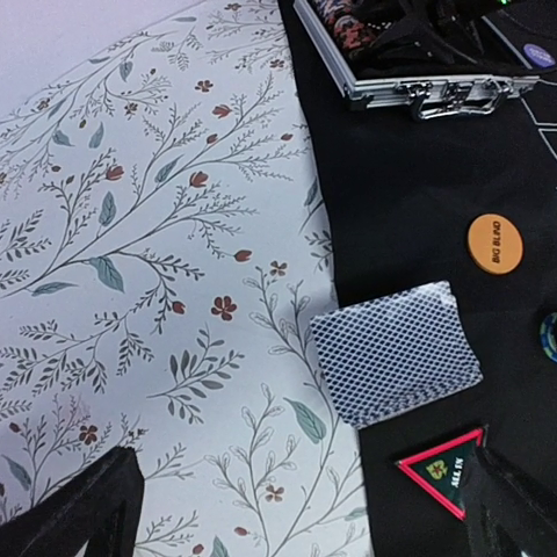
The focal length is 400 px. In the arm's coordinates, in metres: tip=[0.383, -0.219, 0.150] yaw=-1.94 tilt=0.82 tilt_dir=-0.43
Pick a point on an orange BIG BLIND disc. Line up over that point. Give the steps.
Orange BIG BLIND disc: pixel (496, 243)
Where the gripper would land: (286, 444)
Error right in the image ~ 0.159 m
Error up in the image ~ 0.139 m
Image right, in the arm's axes = (cos(yaw), sin(yaw)) = (cos(-1.94), sin(-1.94)) = (-0.361, -0.933)
Image up, in the arm's axes = (-sin(yaw), cos(yaw)) = (0.933, -0.361)
Move = error right * image right + error up * image up = 0.159 * (-0.361, -0.933) + 0.139 * (0.933, -0.361) = (0.072, -0.199) m
New position = tip + move = (0.383, -0.219) + (0.072, -0.199) = (0.455, -0.418) m
Distance to move = sqrt(0.072**2 + (-0.199)**2) = 0.212 m
Lined up to begin with (within 0.02 m)? 0.212 >= 0.02, so no
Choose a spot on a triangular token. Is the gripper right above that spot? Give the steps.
Triangular token: pixel (434, 469)
Where the gripper would land: (286, 444)
Error right in the image ~ 0.093 m
Error up in the image ~ -0.021 m
Image right, in the arm's axes = (cos(yaw), sin(yaw)) = (cos(-1.94), sin(-1.94)) = (-0.361, -0.933)
Image up, in the arm's axes = (-sin(yaw), cos(yaw)) = (0.933, -0.361)
Move = error right * image right + error up * image up = 0.093 * (-0.361, -0.933) + (-0.021) * (0.933, -0.361) = (-0.053, -0.079) m
New position = tip + move = (0.383, -0.219) + (-0.053, -0.079) = (0.330, -0.298) m
Distance to move = sqrt((-0.053)**2 + (-0.079)**2) = 0.095 m
Lined up (within 0.02 m)? 0.095 >= 0.02, so no
